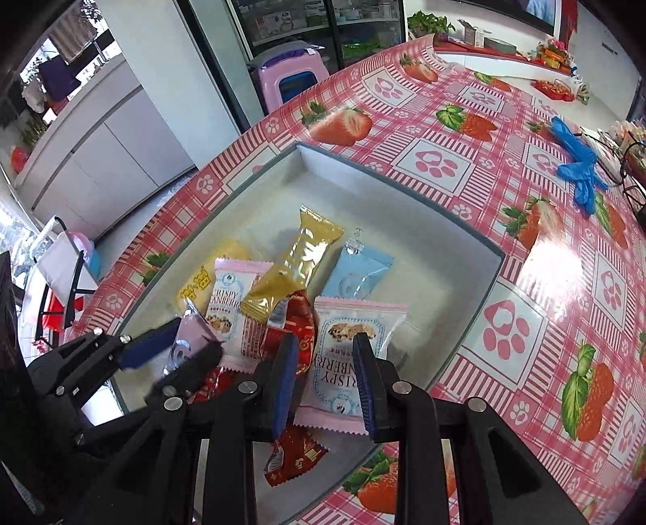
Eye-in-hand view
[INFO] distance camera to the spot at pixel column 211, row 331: 6.0 inches
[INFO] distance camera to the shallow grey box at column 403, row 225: 7.6 inches
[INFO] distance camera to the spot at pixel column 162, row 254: 8.0 inches
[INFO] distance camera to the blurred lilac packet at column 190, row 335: 6.1 inches
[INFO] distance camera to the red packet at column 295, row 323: 5.2 inches
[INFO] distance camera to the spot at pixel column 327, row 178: 8.9 inches
